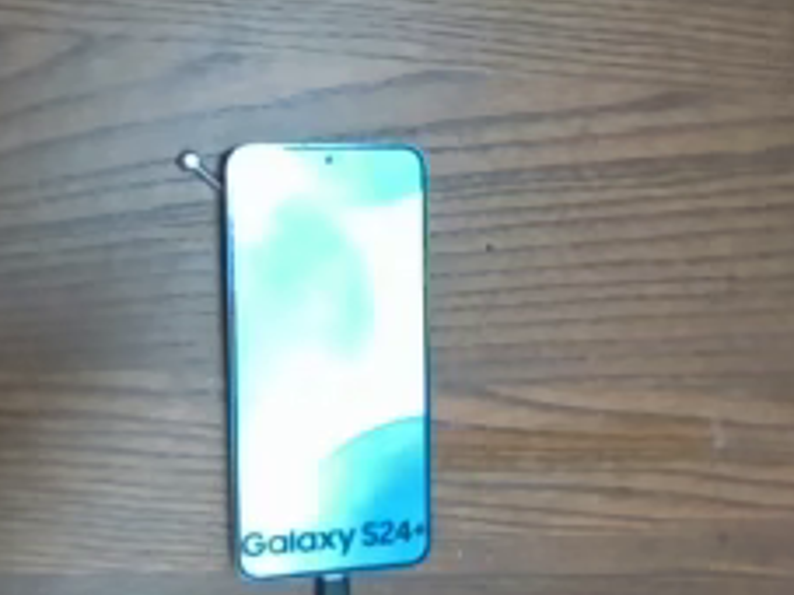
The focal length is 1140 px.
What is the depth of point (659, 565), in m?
0.455
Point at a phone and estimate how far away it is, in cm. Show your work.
Position in the image: (320, 197)
Edges: (324, 143), (332, 570)
Span in the image = √((332 − 324)² + (570 − 143)²) = 427 px
True span ≈ 15.6 cm
Distance = focal length × true span ÷ span in the image = 1140 × 15.6 ÷ 427 = 41.6 cm
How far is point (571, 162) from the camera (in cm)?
44.3
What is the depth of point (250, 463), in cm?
41.1
